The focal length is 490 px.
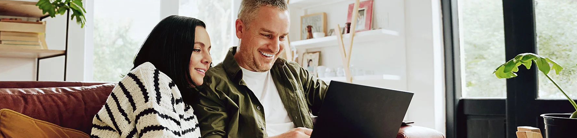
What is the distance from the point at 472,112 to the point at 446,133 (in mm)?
222

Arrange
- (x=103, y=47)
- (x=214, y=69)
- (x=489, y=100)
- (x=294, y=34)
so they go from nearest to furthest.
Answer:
(x=214, y=69) → (x=489, y=100) → (x=103, y=47) → (x=294, y=34)

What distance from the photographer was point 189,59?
53.5 inches

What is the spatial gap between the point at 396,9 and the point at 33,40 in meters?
2.17

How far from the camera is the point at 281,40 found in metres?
1.68

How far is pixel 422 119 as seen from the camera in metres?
3.05

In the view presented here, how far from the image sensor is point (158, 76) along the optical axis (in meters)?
1.23

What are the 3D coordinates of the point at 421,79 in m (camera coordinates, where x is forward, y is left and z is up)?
(3.07, -0.80, -0.06)

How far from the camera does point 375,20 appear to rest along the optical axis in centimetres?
336

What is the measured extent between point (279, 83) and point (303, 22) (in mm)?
2214

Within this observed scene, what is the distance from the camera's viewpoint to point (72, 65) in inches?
118

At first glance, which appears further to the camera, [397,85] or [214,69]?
[397,85]

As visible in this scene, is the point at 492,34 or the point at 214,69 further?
the point at 492,34

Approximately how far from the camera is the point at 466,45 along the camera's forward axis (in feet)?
9.81

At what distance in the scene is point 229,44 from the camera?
3.82m

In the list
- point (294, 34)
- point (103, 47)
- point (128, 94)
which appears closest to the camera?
point (128, 94)

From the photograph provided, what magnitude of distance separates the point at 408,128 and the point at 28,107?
1.21 m

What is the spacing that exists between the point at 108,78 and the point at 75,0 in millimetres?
1092

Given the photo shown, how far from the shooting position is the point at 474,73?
2.93 meters

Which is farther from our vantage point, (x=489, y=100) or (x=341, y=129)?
(x=489, y=100)

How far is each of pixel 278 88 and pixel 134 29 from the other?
2057mm

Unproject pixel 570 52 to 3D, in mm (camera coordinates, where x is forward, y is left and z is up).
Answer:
(2455, -1321, 81)

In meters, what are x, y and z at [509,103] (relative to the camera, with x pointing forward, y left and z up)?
(2.61, -1.11, -0.17)
